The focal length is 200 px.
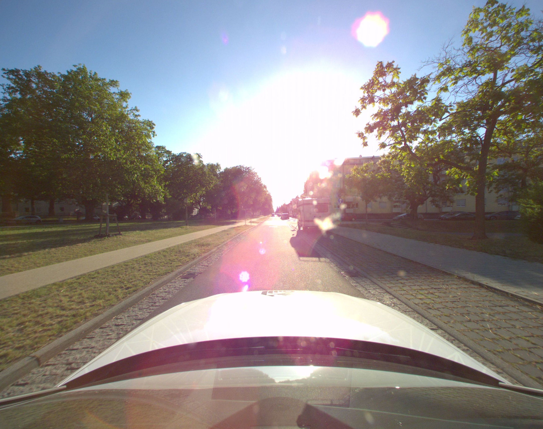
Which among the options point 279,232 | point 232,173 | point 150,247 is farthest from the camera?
point 232,173

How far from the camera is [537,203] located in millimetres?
7955

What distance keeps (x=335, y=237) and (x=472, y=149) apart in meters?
7.48

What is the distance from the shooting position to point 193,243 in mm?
9866

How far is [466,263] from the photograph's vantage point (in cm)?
558

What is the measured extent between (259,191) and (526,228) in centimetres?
4393

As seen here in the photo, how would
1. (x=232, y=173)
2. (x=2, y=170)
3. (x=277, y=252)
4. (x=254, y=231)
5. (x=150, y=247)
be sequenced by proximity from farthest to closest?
(x=232, y=173), (x=2, y=170), (x=254, y=231), (x=150, y=247), (x=277, y=252)

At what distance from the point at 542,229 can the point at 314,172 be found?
151ft

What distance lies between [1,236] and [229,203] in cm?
2760

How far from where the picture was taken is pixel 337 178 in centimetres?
5194

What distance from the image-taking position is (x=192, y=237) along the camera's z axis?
40.9 ft

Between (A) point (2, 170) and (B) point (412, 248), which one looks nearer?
(B) point (412, 248)

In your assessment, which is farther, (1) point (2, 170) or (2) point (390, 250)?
(1) point (2, 170)

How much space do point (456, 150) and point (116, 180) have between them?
669 inches

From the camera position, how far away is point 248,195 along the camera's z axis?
46.6 metres

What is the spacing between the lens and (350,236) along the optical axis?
1242 cm

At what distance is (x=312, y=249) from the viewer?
8.86 meters

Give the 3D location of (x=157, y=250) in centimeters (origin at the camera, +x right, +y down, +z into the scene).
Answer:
(-463, 145, 797)

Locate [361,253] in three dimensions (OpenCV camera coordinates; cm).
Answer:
(324, 148, 760)

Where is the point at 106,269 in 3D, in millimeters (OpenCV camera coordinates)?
(-4384, 1448, 5281)

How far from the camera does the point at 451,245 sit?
8028 millimetres

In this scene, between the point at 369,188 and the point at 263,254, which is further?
the point at 369,188

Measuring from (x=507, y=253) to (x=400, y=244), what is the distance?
10.1 ft
